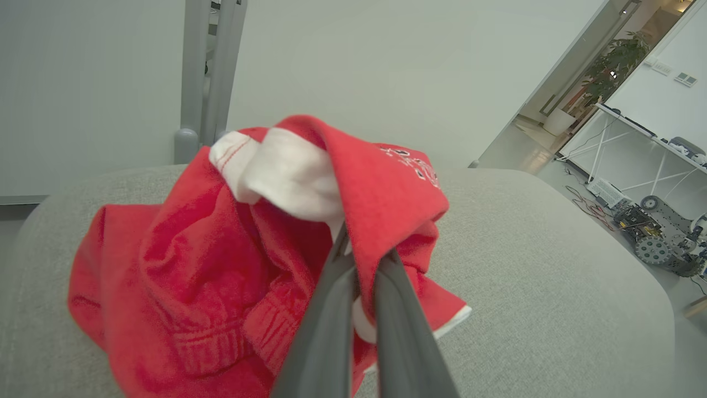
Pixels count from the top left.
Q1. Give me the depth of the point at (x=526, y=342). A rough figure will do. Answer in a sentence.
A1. The point at (x=526, y=342) appears at a camera distance of 26 cm.

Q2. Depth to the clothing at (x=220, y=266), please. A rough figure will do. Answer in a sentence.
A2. In this image, the depth of the clothing at (x=220, y=266) is roughly 12 cm.

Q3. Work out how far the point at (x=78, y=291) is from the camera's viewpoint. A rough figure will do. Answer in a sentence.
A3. The point at (x=78, y=291) sits 13 cm from the camera.

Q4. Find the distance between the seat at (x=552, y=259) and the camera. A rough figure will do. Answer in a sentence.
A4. The estimated depth of the seat at (x=552, y=259) from the camera is 42 cm.

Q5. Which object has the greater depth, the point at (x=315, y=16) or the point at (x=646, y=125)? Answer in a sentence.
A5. Comparing how far the point at (x=315, y=16) and the point at (x=646, y=125) are from the camera, the farther is the point at (x=646, y=125).

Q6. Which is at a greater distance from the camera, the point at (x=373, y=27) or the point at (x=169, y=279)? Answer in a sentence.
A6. Between the point at (x=169, y=279) and the point at (x=373, y=27), the one that lies farther from the camera is the point at (x=373, y=27).

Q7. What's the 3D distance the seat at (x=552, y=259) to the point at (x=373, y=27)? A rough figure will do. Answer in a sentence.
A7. The direct distance between the seat at (x=552, y=259) and the point at (x=373, y=27) works out to 53 cm.

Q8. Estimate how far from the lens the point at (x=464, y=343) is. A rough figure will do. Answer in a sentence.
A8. The camera sees the point at (x=464, y=343) at a depth of 23 cm.

